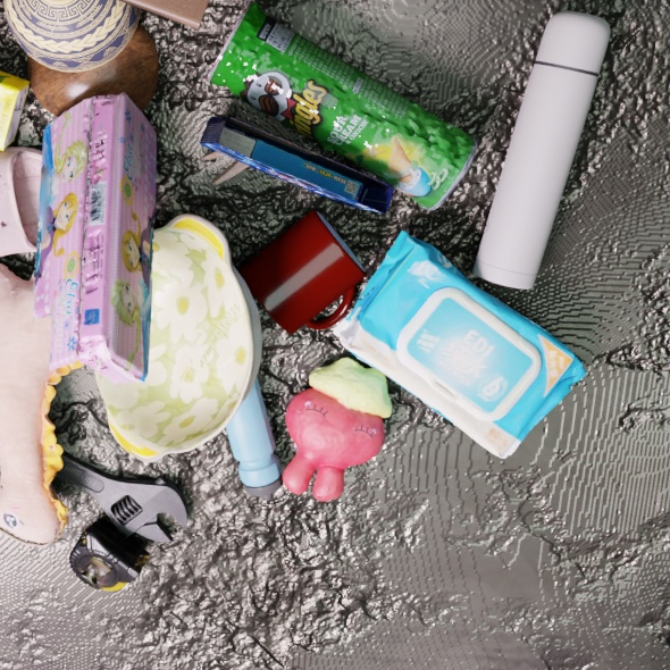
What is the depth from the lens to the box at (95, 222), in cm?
85.1
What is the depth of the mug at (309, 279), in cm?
90.5
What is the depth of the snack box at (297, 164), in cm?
85.5
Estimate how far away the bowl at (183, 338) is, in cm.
89.8
